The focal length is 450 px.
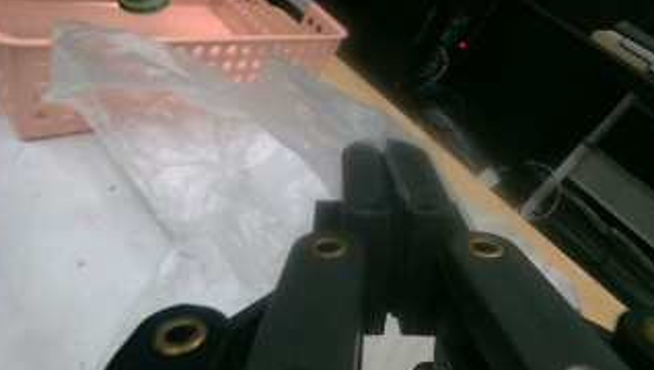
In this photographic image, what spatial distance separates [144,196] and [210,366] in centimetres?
28.1

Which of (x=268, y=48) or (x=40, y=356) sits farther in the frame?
(x=268, y=48)

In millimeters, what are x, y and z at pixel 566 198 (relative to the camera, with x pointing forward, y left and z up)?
(1773, -973, -54)

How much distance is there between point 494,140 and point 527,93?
0.837ft

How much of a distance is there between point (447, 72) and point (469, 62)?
13.7cm

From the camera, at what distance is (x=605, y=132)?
1439 mm

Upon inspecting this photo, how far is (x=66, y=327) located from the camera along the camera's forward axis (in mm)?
239

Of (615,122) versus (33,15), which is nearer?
(33,15)

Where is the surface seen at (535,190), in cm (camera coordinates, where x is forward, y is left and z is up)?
(164.9, -78.6, -1.9)

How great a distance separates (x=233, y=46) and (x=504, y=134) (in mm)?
1705

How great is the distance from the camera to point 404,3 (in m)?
1.51

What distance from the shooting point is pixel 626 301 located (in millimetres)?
1564

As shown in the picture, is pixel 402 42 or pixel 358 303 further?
pixel 402 42

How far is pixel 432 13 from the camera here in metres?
1.75

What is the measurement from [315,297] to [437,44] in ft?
6.49

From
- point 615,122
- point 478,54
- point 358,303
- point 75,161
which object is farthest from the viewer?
point 478,54

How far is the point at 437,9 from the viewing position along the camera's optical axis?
1753 millimetres

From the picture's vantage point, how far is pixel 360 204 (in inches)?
3.27

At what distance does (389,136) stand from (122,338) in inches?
7.93

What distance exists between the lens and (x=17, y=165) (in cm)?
29.8

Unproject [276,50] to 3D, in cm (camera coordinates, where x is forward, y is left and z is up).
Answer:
(38.7, 4.3, 11.8)

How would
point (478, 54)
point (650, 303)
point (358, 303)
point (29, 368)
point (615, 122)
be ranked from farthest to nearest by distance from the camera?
point (478, 54)
point (650, 303)
point (615, 122)
point (29, 368)
point (358, 303)

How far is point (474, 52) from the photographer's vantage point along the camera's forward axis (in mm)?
2022
